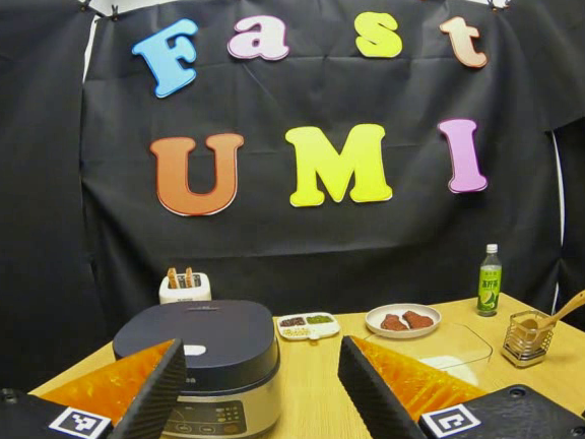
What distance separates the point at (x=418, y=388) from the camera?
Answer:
Around 3.7 in.
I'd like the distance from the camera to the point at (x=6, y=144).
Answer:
I'd estimate 26.5 in.
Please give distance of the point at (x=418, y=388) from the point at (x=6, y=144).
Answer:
Roughly 44.3 in in a straight line.
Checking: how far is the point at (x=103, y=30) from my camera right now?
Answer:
Around 38.6 in.
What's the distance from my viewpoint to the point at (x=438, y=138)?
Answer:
Roughly 41.5 in.
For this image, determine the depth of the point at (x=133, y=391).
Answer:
3.5 in.
